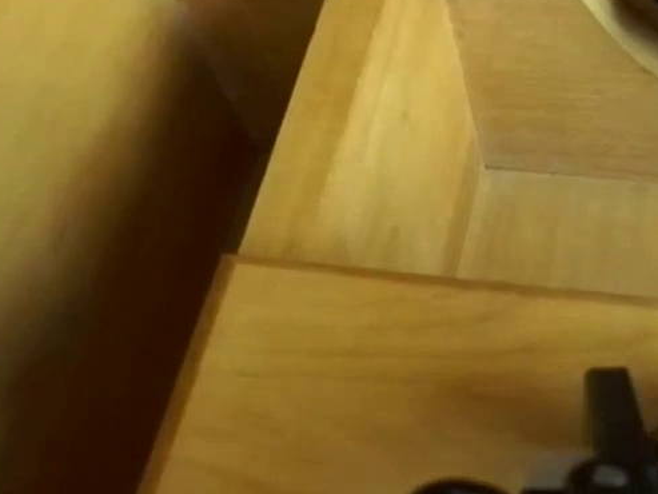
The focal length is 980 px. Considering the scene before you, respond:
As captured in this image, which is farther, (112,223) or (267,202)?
(112,223)

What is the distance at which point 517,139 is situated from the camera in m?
0.37

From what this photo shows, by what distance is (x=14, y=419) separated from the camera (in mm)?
300

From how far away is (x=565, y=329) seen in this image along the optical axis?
0.18m

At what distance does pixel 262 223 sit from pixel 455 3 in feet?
0.40

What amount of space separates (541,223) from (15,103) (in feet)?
0.62

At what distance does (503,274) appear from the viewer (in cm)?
37.3

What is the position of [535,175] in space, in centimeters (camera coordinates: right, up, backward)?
(8.3, 2.9, -38.7)

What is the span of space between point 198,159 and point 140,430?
0.331 feet

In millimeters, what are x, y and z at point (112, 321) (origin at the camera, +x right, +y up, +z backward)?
(-69, -25, -341)

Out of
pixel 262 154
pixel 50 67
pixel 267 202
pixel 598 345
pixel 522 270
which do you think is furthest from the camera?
pixel 262 154

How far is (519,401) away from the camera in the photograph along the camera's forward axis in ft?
0.59

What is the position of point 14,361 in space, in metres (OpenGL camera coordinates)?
(-0.087, -0.033, -0.299)

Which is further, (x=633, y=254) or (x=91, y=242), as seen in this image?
(x=633, y=254)

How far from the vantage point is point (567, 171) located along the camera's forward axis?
1.251 ft

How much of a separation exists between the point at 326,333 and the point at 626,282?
0.644 feet

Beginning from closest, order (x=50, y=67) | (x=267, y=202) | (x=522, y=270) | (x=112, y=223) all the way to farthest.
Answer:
1. (x=267, y=202)
2. (x=50, y=67)
3. (x=112, y=223)
4. (x=522, y=270)

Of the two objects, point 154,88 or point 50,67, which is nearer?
point 50,67

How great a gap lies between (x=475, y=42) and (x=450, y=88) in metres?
0.02

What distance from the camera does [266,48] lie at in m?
0.37

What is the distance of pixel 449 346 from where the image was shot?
7.42 inches

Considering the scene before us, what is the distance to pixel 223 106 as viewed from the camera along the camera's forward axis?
0.40 m

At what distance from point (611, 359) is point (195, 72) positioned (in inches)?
9.38
